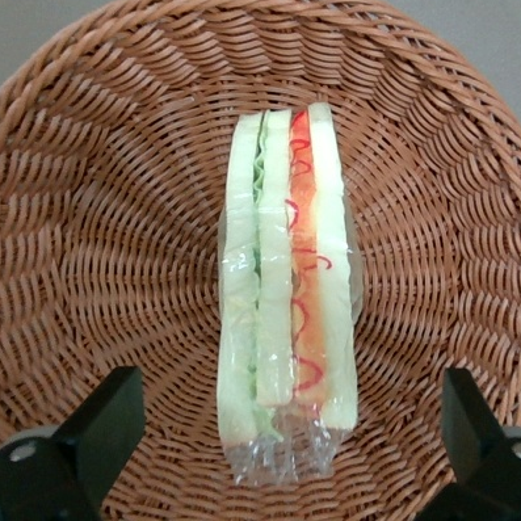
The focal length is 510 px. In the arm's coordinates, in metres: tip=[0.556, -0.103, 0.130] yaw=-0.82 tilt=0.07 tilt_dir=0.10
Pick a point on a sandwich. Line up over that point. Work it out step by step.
Sandwich: at (288, 298)
Going straight down, the gripper lands at: (297, 365)
Gap right in the image ~ -0.004 m
Gap up in the image ~ 0.020 m
Image right, in the arm's axes = (cos(yaw), sin(yaw)) = (cos(-0.82), sin(-0.82)) = (0.682, -0.731)
Image up, in the arm's axes = (-sin(yaw), cos(yaw)) = (0.731, 0.682)
Move = gap right * image right + gap up * image up = -0.004 * (0.682, -0.731) + 0.020 * (0.731, 0.682) = (0.012, 0.017) m
New position = tip + move = (0.556, -0.103) + (0.012, 0.017) = (0.568, -0.086) m
Distance to move = sqrt(0.012**2 + 0.017**2) = 0.021 m
Lined up before moving (within 0.02 m)? 0.021 >= 0.02, so no
